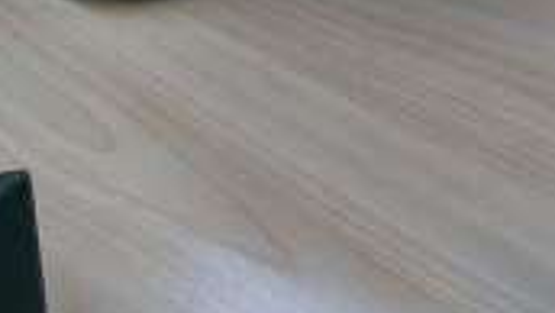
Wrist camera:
| pixel (437, 37) z distance from camera | 169 millimeters |
| pixel (282, 72) camera distance | 154 millimeters |
| d(pixel (282, 72), pixel (372, 295)) | 57 millimeters |
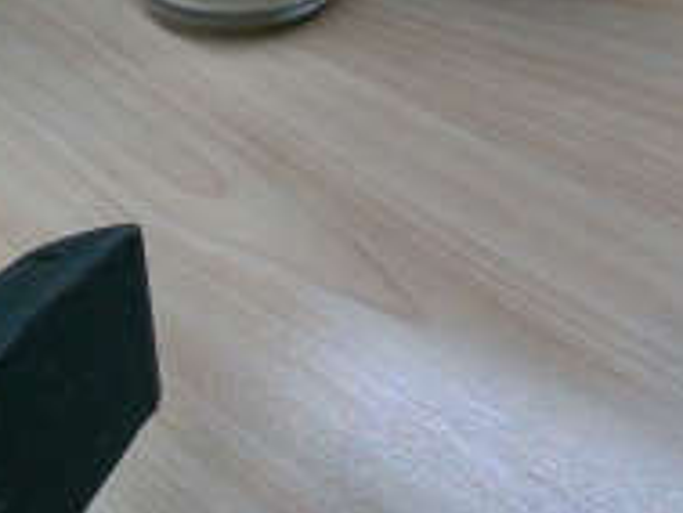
| pixel (366, 243) z distance from camera | 135 millimeters |
| pixel (681, 334) camera distance | 123 millimeters |
| d(pixel (377, 113), pixel (225, 330)) | 57 millimeters |
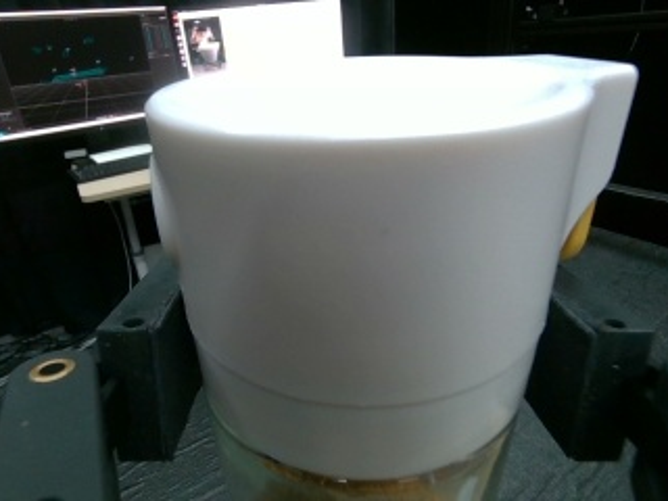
| pixel (351, 424) z distance from camera | 61 millimeters |
| pixel (55, 51) camera distance | 1299 millimeters |
| d(pixel (113, 126), pixel (21, 424)) | 1571 millimeters |
